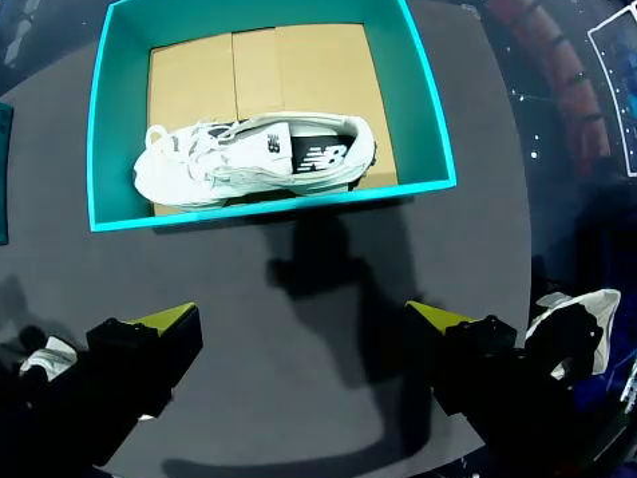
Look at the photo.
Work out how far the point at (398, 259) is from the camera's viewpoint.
397 mm.

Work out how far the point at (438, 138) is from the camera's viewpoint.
254 mm.

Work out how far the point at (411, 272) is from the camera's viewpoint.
401 mm.

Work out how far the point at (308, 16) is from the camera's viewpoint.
330 mm.

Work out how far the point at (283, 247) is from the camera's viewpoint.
379 mm.

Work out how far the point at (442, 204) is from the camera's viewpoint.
399 mm.

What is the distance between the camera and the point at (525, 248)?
425 mm.

